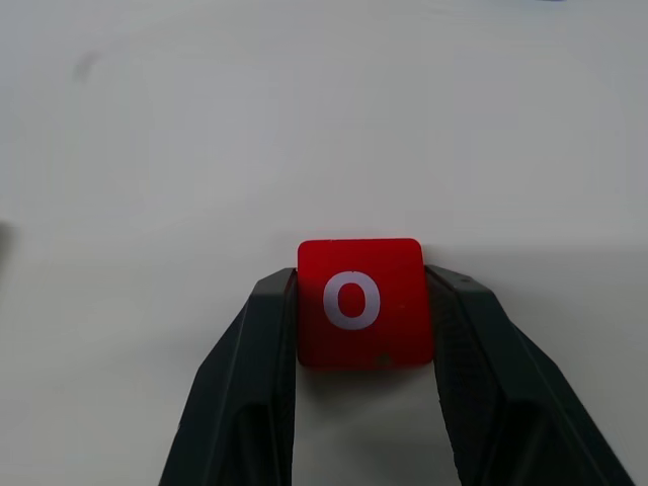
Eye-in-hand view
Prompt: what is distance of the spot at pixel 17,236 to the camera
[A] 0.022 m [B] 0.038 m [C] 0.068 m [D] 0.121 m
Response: [D]

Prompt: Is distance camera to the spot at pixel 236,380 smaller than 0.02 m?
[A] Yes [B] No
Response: [B]

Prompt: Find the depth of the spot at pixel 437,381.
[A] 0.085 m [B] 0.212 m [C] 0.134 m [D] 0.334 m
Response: [A]

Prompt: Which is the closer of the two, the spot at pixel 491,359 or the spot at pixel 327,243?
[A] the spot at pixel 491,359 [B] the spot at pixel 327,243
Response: [A]

